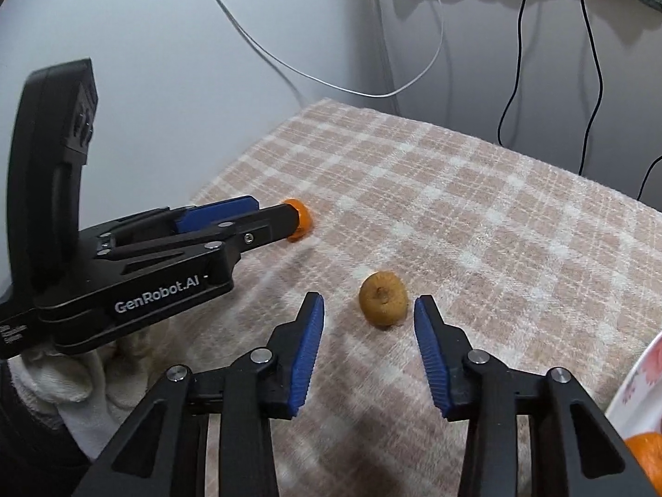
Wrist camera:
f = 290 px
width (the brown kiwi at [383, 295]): 25 millimetres.
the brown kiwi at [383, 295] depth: 139 millimetres.
